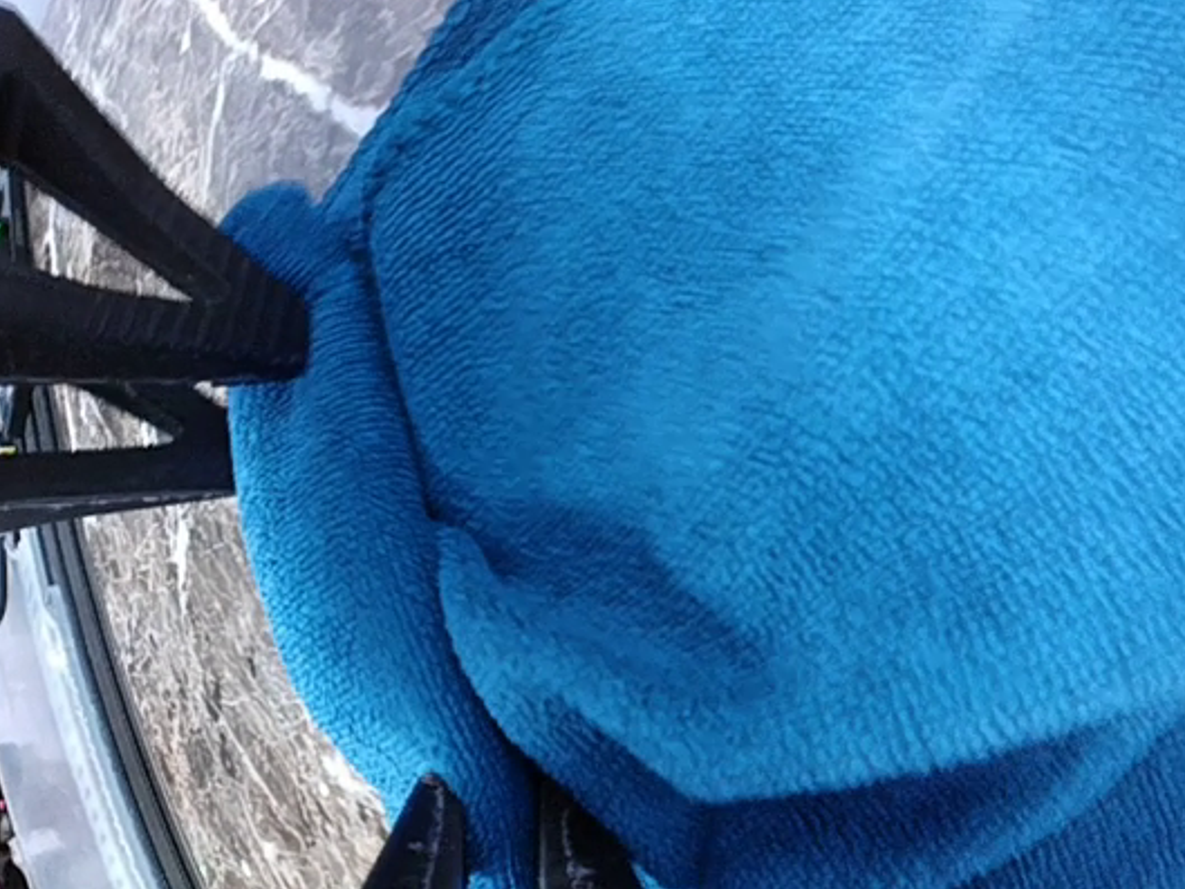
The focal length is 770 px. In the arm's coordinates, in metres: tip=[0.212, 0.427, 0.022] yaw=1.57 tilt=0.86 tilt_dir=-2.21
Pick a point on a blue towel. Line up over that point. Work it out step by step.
Blue towel: pixel (747, 460)
Spot straight below the gripper: (534, 789)
Error right in the picture ~ 0.031 m
Error up in the picture ~ 0.047 m
Picture right, in the arm's axes = (cos(yaw), sin(yaw)) = (cos(1.57), sin(1.57)) = (0.001, 1.000)
Picture up, in the arm's axes = (-sin(yaw), cos(yaw)) = (-1.000, 0.001)
Move = error right * picture right + error up * picture up = 0.031 * (0.001, 1.000) + 0.047 * (-1.000, 0.001) = (-0.047, 0.031) m
Goal = tip + move = (0.212, 0.427) + (-0.047, 0.031) = (0.165, 0.458) m
Distance to move = sqrt((-0.047)**2 + 0.031**2) = 0.056 m
Lined up to begin with (within 0.02 m)? 0.056 >= 0.02, so no
